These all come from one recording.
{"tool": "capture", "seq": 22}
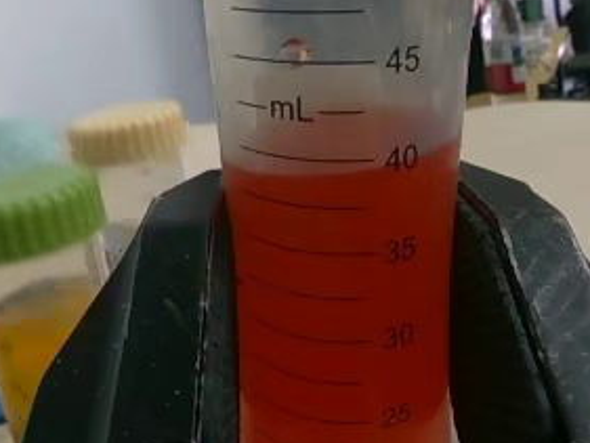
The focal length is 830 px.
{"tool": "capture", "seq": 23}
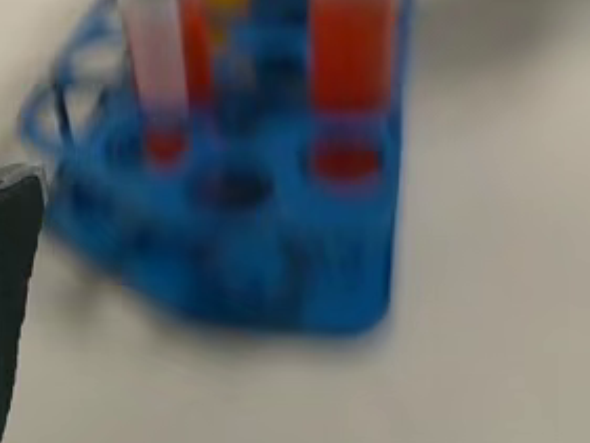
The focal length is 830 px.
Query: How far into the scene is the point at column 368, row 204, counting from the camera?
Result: around 23.9 centimeters
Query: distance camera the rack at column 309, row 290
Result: around 26.6 centimeters
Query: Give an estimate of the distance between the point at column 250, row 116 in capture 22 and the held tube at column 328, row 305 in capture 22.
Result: around 2.0 centimeters
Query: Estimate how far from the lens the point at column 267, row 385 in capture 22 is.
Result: around 9.0 centimeters
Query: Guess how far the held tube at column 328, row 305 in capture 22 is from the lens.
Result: around 8.2 centimeters
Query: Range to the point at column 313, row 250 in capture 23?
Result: around 23.9 centimeters
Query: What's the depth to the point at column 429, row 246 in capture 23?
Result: around 28.5 centimeters
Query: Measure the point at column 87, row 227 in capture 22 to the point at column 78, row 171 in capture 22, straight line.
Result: around 1.5 centimeters
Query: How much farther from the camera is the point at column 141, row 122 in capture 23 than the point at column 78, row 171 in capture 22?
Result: 9.2 centimeters
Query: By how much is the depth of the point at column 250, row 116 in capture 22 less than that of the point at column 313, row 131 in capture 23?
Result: 18.6 centimeters
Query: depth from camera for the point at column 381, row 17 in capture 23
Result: around 25.2 centimeters
